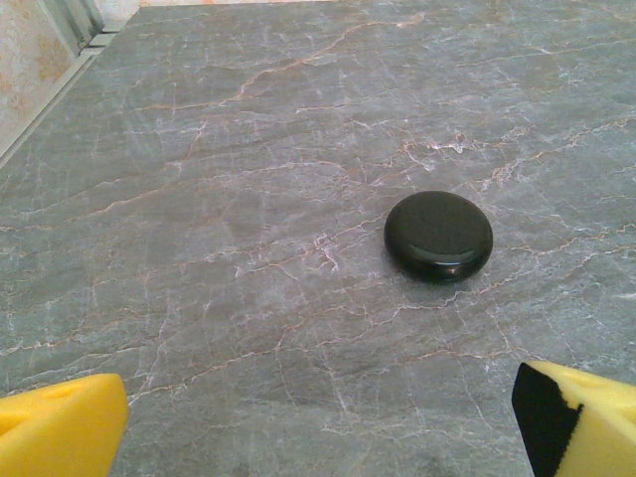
Taking depth into account, pixel <18, 181> and the closed round black case at pixel <438, 234> are 0.26 m apart.
The range from the camera to the closed round black case at pixel <438, 234> is 0.18 m.
Looking through the camera, pixel <510, 53> is about 0.30 m away.
